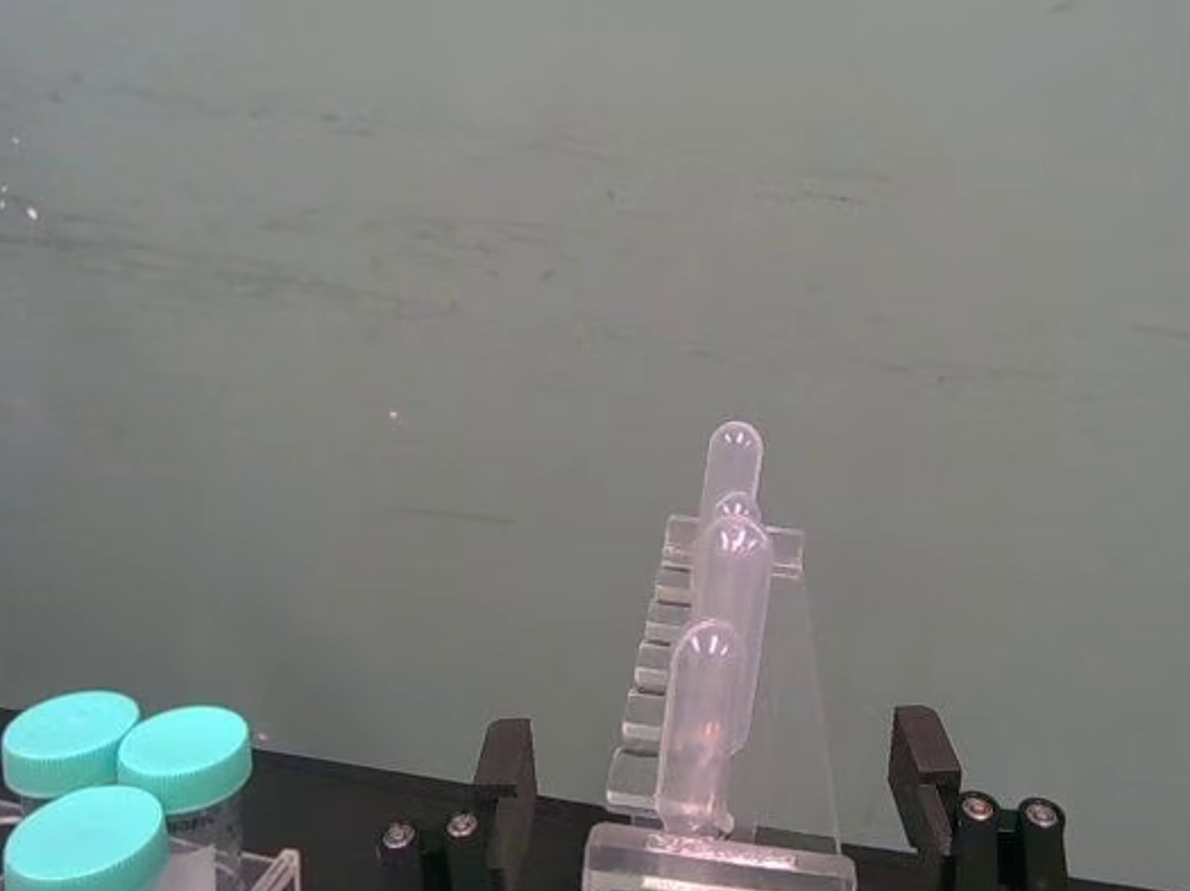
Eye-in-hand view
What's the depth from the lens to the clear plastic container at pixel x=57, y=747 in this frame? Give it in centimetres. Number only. 24.9
